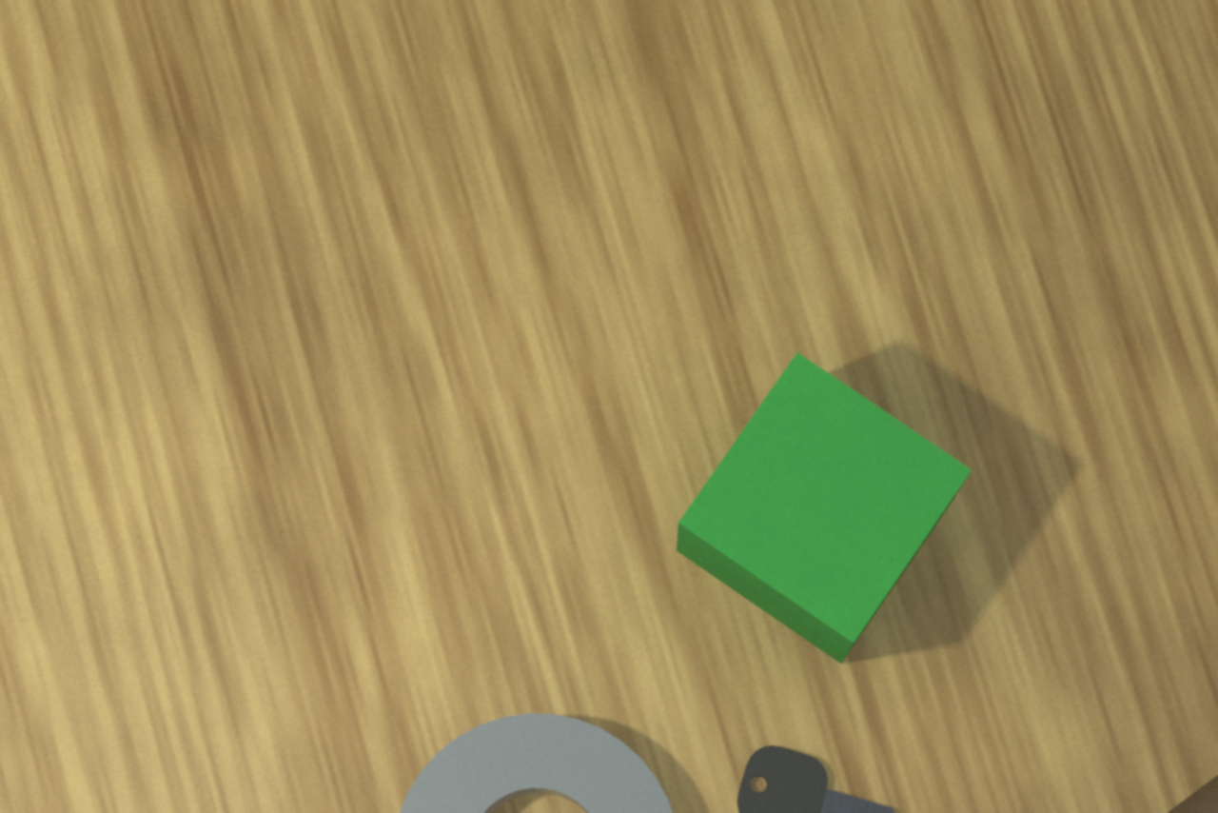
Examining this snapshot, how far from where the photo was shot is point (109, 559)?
2.650 ft

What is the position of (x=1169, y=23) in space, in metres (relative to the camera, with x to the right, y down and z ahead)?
(0.139, -0.095, 0.828)

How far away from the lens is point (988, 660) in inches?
31.54

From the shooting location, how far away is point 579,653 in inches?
31.59

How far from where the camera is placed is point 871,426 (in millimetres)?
763

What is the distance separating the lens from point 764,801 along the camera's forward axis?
792 mm

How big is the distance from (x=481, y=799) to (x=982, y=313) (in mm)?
170

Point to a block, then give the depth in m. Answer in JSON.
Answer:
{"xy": [819, 507], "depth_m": 0.760}

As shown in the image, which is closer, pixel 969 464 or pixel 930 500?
pixel 930 500

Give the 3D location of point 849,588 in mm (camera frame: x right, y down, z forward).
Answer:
(54, 41, 756)

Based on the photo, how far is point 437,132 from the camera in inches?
32.50

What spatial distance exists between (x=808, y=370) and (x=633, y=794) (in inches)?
4.19

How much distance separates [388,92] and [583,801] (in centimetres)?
18.3

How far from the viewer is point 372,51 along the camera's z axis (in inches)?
32.65

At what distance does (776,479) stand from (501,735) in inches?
3.51

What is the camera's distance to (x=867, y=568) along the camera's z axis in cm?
75.7

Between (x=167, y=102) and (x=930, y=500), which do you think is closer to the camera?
(x=930, y=500)
